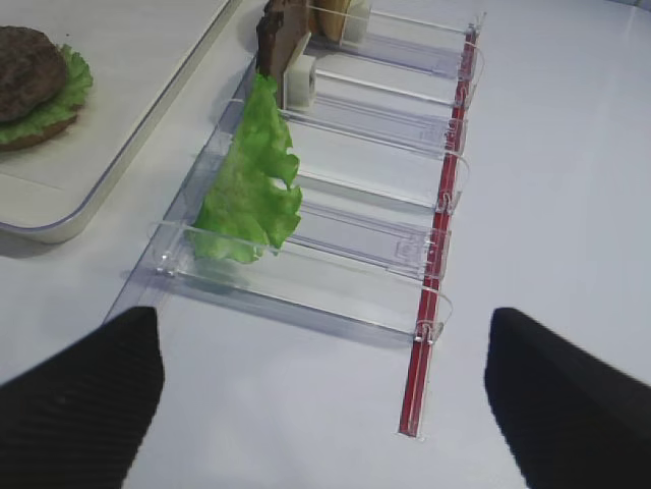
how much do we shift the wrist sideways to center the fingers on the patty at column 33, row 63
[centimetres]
20.7 cm to the left
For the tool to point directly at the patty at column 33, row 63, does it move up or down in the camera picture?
up
